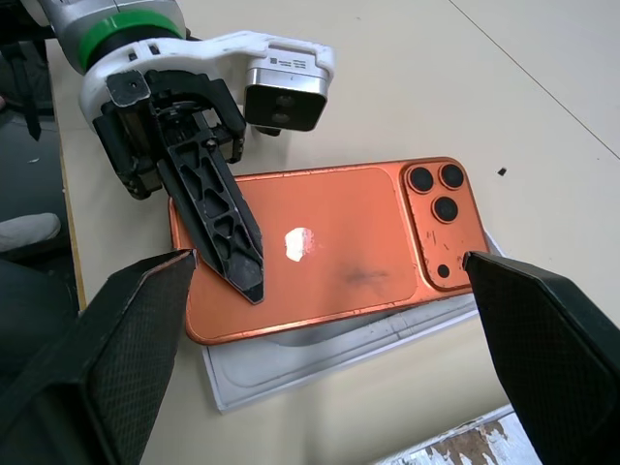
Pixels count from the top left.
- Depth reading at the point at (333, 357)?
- The camera is separated from the point at (333, 357) by 205 mm.
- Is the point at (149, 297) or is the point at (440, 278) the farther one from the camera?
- For the point at (149, 297) versus the point at (440, 278), the deeper object is the point at (440, 278).
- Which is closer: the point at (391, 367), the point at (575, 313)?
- The point at (391, 367) and the point at (575, 313) differ in depth, and the closer of them is the point at (575, 313).
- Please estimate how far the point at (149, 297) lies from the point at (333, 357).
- Straight-line distance, the point at (149, 297) to the point at (333, 357): 150 mm.
